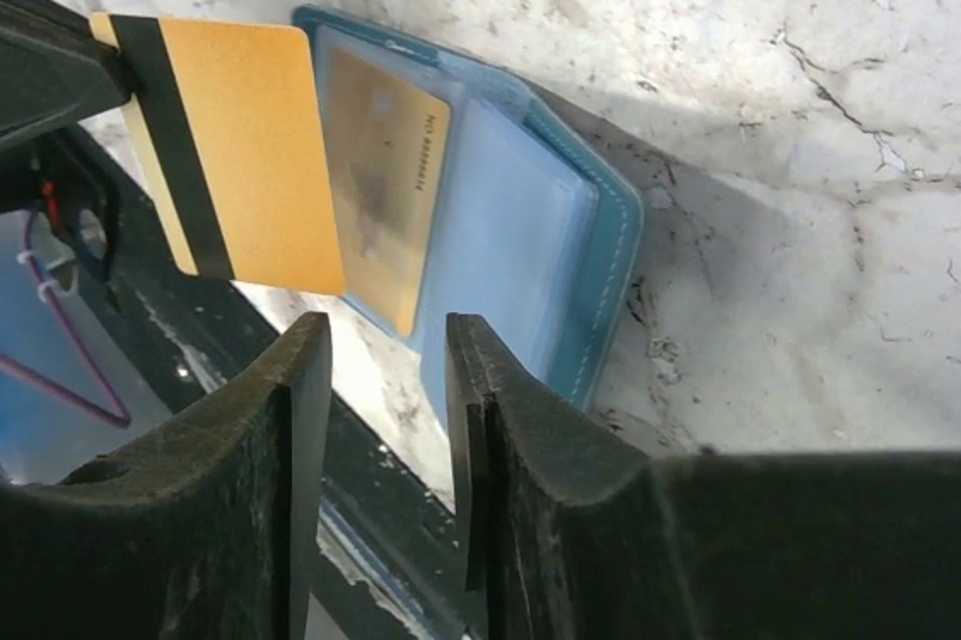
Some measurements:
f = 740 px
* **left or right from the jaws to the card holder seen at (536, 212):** right
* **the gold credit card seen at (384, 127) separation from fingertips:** 91 millimeters
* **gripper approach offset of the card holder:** 32 millimeters
